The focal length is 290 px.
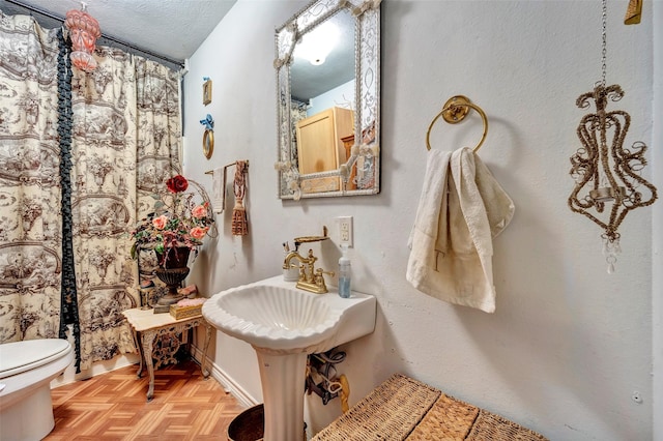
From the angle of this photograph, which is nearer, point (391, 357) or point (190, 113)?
point (391, 357)

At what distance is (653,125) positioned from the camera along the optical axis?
1.86 feet

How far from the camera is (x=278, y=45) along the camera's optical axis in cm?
145

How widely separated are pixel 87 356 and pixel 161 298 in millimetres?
610

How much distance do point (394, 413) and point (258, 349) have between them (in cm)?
45

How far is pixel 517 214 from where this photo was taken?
75 cm

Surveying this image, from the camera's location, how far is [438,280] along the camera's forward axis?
804 millimetres

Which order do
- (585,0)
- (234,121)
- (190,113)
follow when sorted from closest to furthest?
1. (585,0)
2. (234,121)
3. (190,113)

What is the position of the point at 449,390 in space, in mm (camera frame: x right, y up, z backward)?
(357, -517, -873)

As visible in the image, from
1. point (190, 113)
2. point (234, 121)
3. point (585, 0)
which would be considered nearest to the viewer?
point (585, 0)

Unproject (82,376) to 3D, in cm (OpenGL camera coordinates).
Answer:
(-175, -109, -202)

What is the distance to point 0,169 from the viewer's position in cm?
170

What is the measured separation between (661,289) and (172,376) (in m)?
2.56

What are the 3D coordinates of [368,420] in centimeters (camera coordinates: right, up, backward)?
(9, -51, -73)

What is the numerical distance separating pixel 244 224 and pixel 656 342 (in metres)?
1.60

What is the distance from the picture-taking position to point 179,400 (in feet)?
5.94

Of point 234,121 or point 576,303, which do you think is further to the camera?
point 234,121

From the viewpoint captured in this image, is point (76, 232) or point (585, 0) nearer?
point (585, 0)

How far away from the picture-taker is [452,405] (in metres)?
0.79

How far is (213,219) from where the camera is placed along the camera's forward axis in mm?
2061

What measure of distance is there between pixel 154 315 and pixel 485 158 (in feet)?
7.04

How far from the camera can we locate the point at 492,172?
0.79 meters

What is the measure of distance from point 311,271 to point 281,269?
1.13 feet
